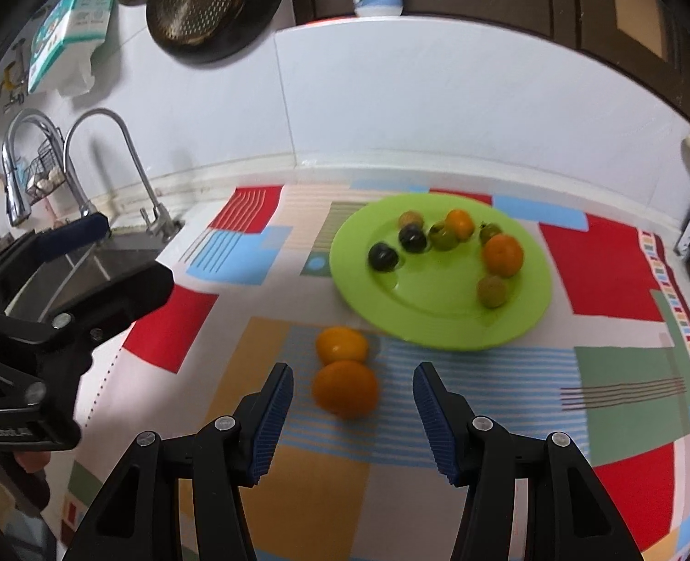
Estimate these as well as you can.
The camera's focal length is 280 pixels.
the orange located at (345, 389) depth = 16 cm.
